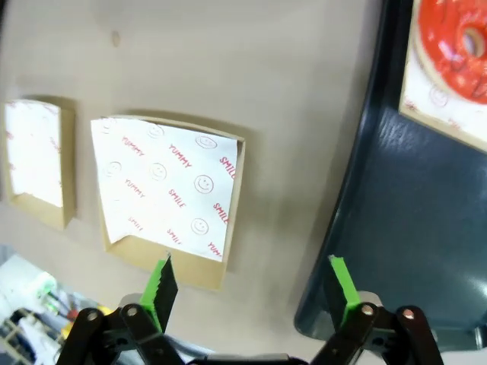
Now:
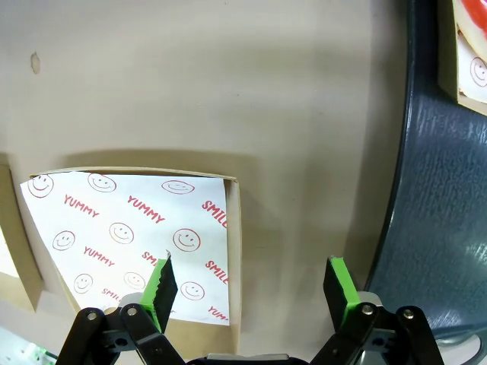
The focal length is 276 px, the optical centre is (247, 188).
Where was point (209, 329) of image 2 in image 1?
[205, 263]
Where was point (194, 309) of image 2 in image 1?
[197, 243]
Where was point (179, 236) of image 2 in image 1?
[199, 180]
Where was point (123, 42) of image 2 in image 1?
[186, 39]
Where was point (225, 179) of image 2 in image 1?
[238, 141]
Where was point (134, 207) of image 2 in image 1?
[172, 153]
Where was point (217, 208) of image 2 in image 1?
[229, 163]
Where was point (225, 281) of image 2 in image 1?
[225, 221]
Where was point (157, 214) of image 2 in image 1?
[187, 161]
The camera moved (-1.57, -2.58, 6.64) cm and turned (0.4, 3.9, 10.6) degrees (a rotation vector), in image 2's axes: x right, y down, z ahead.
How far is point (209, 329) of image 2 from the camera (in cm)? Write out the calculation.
Match in image 1: (205, 263)
Lens distortion: too large to triangulate
Estimated depth ≈ 19.4 cm
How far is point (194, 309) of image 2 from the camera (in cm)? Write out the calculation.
Match in image 1: (197, 243)
Lens distortion: too large to triangulate
Estimated depth ≈ 19.1 cm
